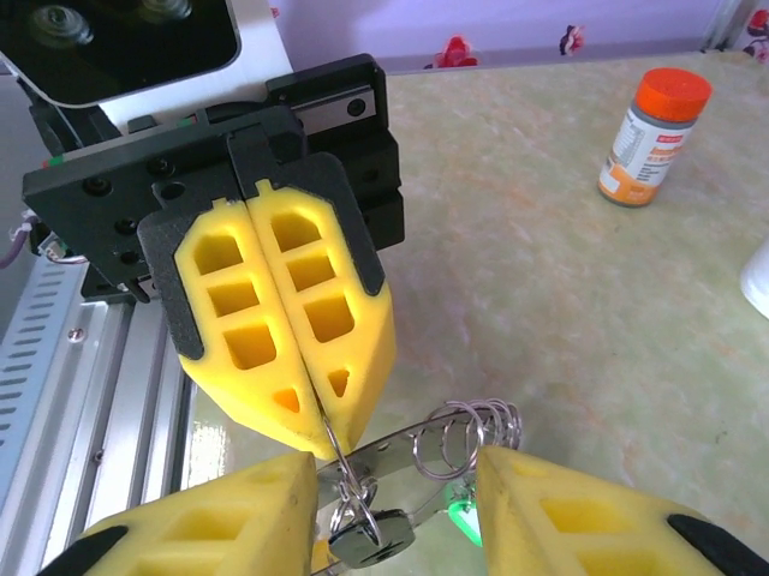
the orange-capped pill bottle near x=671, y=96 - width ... 5.1 cm
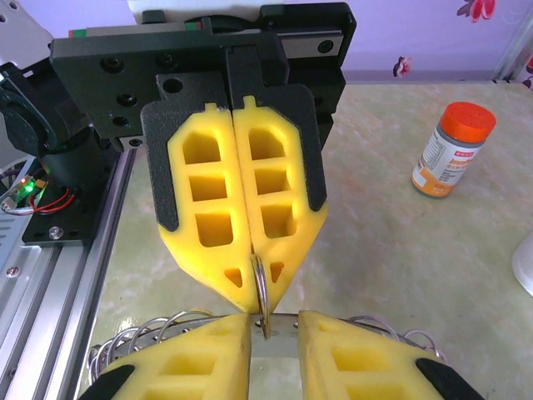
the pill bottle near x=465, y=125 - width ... 5.0 cm
